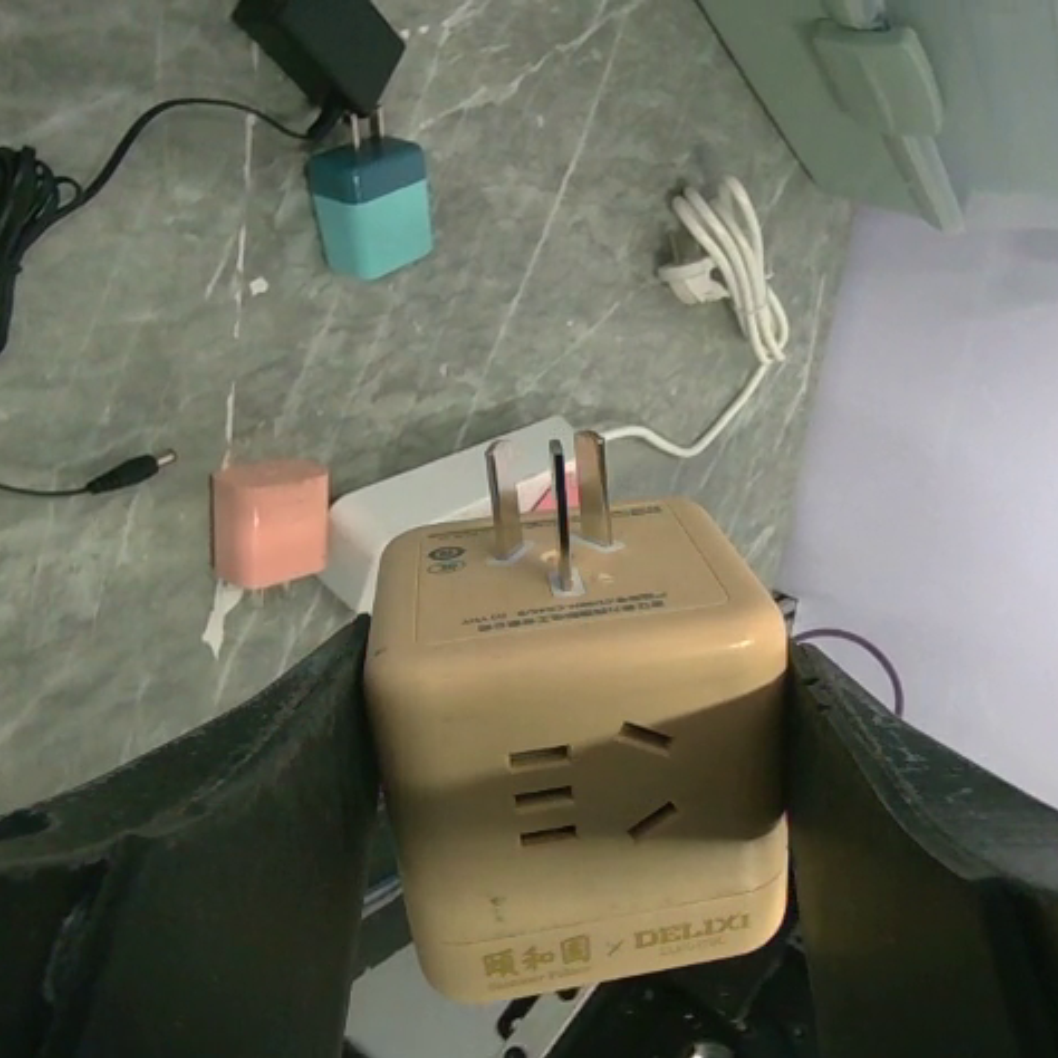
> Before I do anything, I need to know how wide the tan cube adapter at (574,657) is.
0.053 m
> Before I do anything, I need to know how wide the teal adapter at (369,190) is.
0.044 m
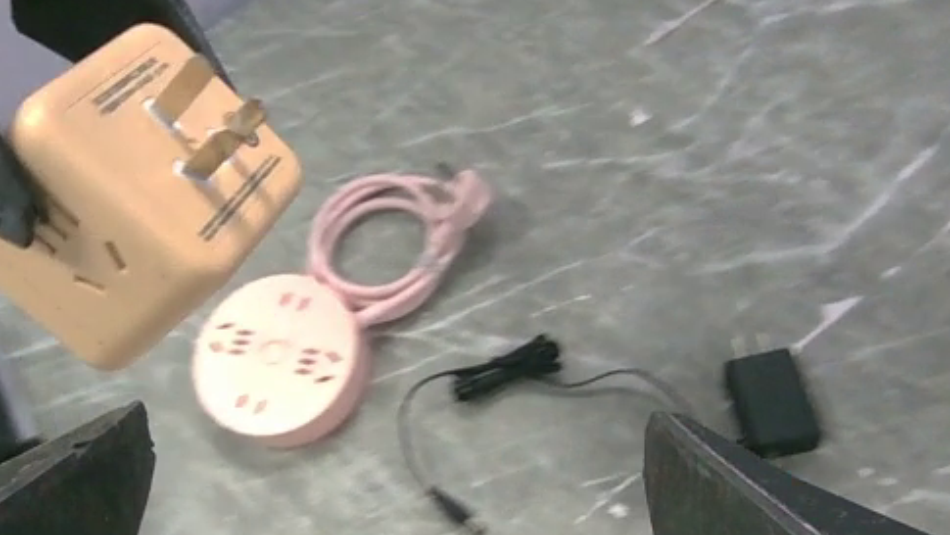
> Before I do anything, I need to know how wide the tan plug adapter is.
0.055 m
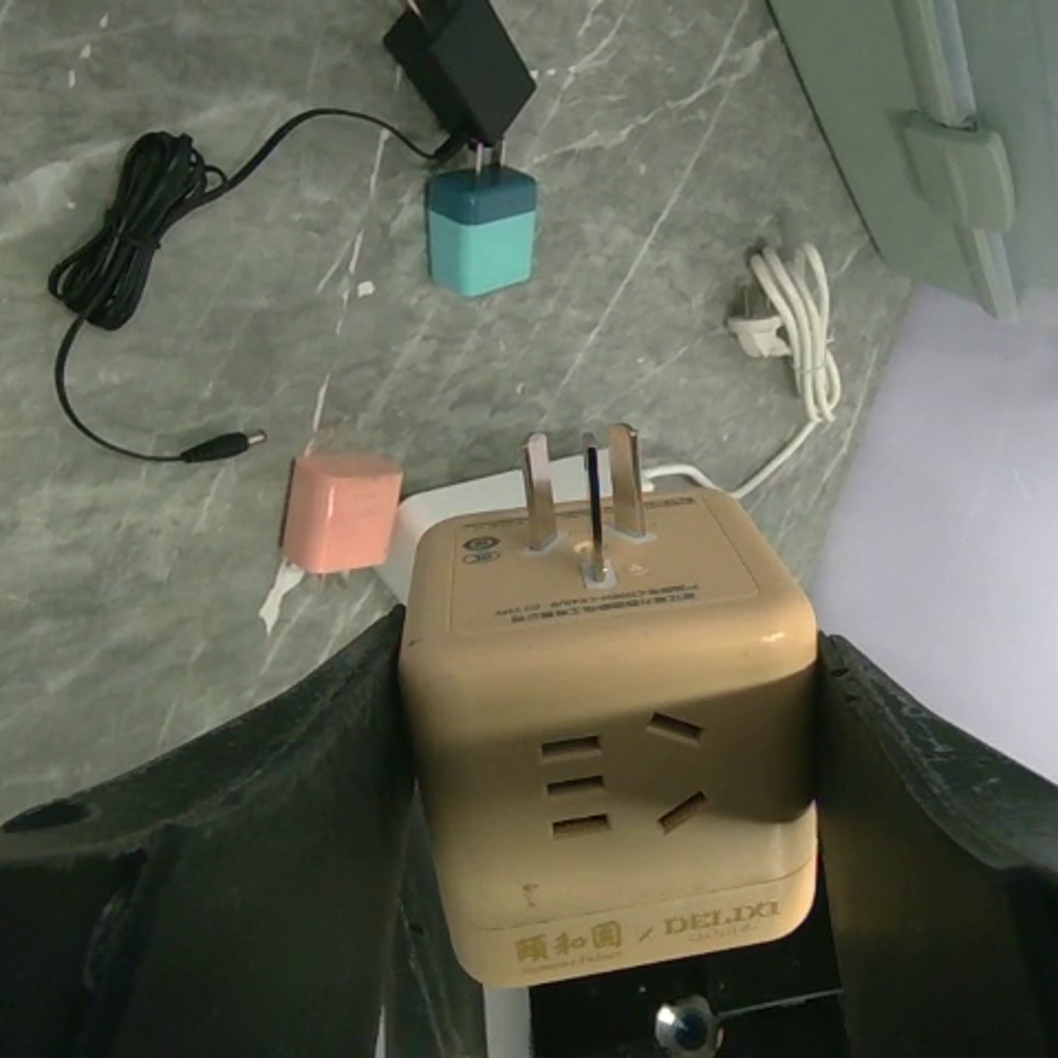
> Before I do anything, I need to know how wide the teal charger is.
0.044 m
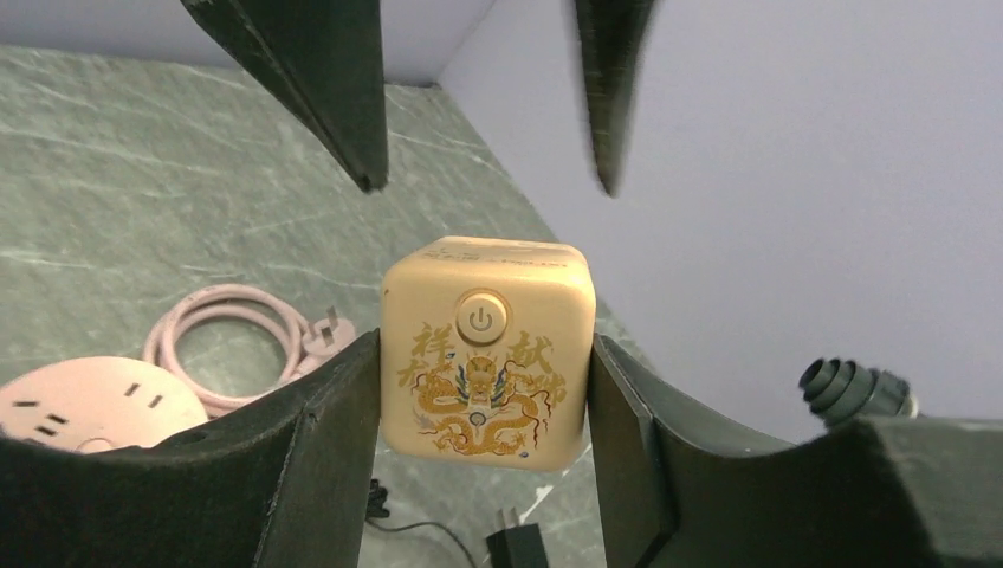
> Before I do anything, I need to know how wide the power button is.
0.012 m
